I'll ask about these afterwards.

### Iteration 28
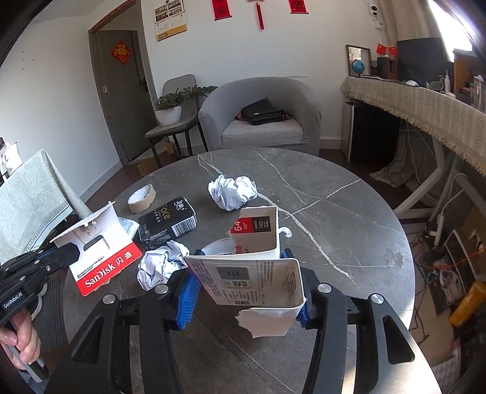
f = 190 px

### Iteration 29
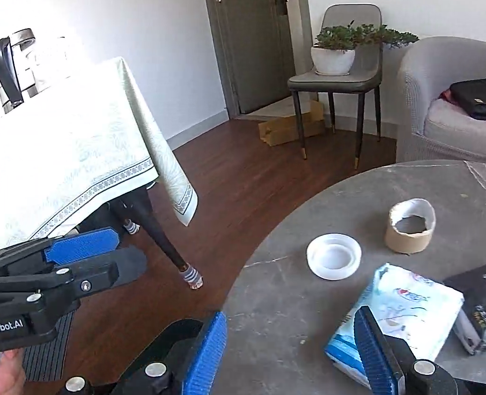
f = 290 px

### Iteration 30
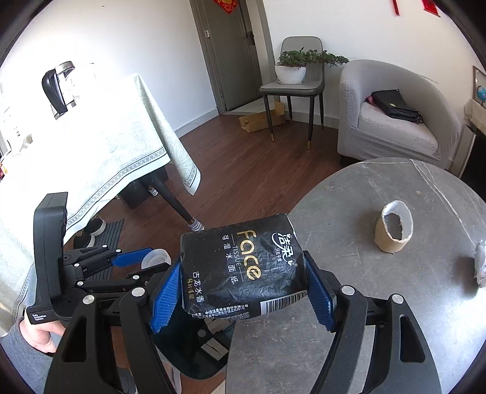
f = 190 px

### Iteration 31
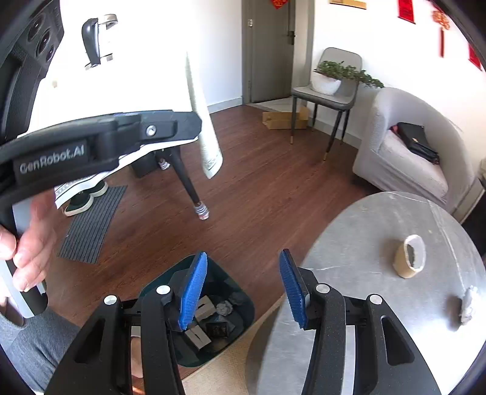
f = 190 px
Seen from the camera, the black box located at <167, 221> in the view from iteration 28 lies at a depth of 206 mm.
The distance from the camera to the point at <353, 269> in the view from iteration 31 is 151 mm.
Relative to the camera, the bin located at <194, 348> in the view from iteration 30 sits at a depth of 456 mm.
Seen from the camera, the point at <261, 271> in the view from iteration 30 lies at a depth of 94 mm.
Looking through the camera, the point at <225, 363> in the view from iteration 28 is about 101 mm away.
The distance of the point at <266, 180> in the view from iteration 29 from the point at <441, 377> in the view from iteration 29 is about 1365 mm.
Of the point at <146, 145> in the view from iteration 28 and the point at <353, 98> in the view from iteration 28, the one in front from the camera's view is the point at <353, 98> in the view from iteration 28.
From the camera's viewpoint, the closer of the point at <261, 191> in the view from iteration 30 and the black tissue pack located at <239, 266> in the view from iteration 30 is the black tissue pack located at <239, 266> in the view from iteration 30.
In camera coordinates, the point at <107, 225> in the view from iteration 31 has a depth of 825 mm.
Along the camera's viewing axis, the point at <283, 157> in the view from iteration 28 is 345 mm out.
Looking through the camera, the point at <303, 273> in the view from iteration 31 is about 88 mm away.
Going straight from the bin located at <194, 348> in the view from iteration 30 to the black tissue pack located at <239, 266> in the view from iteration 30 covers 586 mm.
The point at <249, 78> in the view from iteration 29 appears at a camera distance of 2387 mm.
